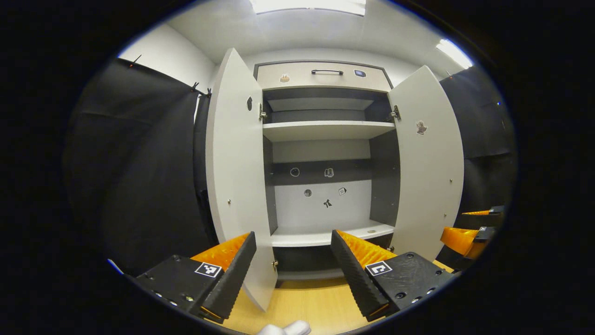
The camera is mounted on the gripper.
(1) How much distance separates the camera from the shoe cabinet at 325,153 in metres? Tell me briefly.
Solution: About 0.703 metres from the camera.
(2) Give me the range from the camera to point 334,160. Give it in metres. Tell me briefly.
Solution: 0.706 metres from the camera.
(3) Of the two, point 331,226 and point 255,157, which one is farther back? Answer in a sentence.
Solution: Point 331,226 sits farther back.
